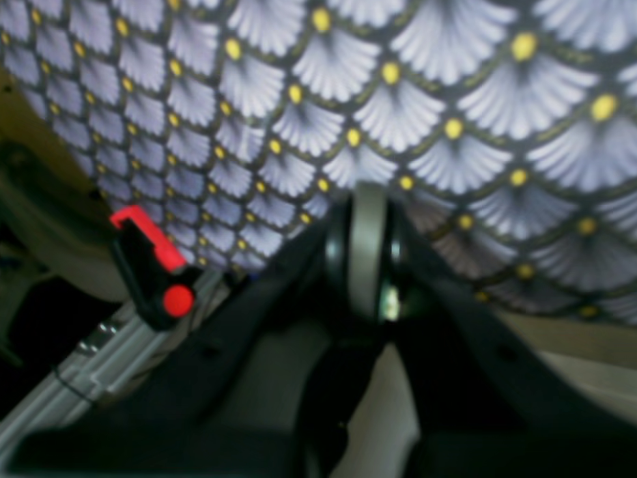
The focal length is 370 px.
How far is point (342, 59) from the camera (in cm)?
12.1
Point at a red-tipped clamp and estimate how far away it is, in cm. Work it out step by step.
Position in the image: (150, 259)
Edges: (126, 207), (176, 321)
Apparent size = sqrt((176 - 126)^2 + (321 - 207)^2) = 124 px
Physical size: about 8.9 cm
Depth = focal length * physical size / apparent size = 370 * 8.9 / 124 = 26.6 cm
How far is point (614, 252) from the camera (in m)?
0.120
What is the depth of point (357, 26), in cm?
11.2
